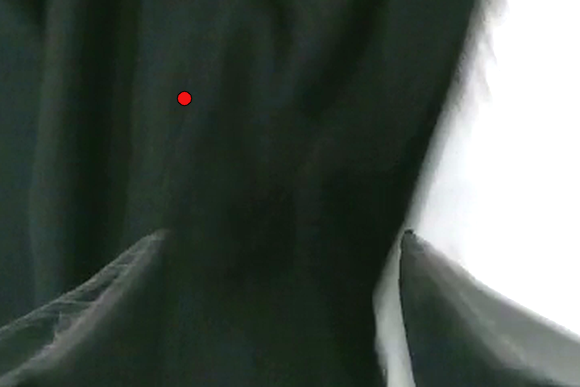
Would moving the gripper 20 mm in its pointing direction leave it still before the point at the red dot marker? Yes.
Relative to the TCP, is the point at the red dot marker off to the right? No.
